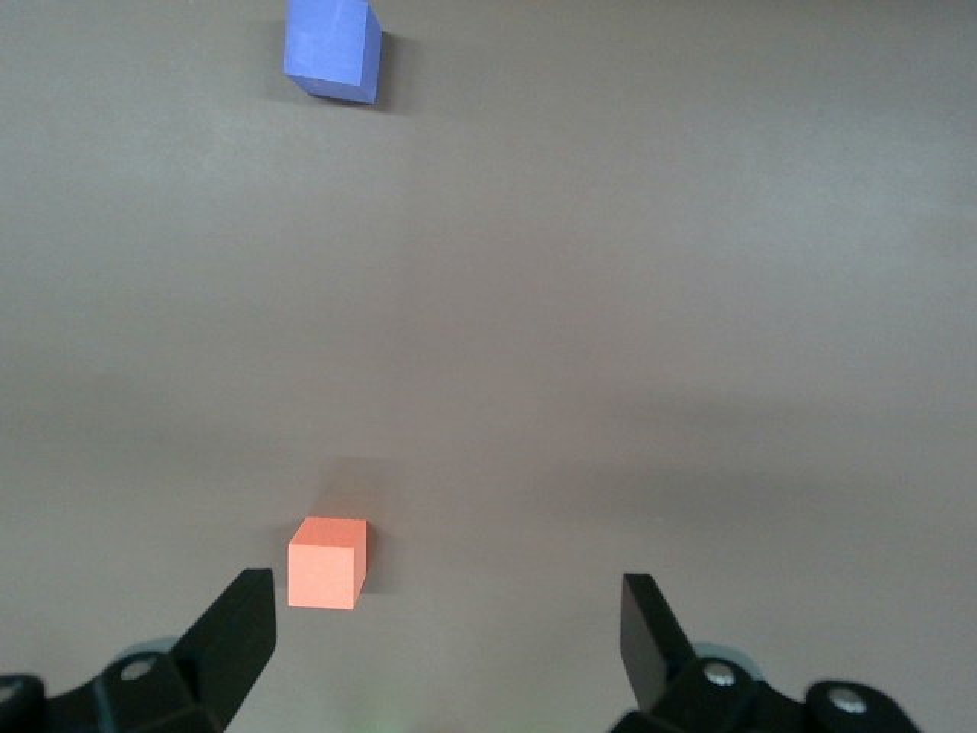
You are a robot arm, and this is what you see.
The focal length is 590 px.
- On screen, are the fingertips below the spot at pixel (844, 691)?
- no
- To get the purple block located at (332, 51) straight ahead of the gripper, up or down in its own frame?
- up
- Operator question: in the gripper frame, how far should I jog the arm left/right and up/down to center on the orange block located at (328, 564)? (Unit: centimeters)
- left: 13.5 centimeters, down: 16.1 centimeters
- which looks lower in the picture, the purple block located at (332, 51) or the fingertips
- the fingertips
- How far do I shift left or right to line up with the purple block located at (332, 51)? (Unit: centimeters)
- left: 10.9 centimeters
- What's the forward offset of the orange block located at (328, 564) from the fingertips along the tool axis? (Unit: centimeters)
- 35.9 centimeters
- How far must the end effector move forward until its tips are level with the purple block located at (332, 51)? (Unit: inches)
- 12.5 inches
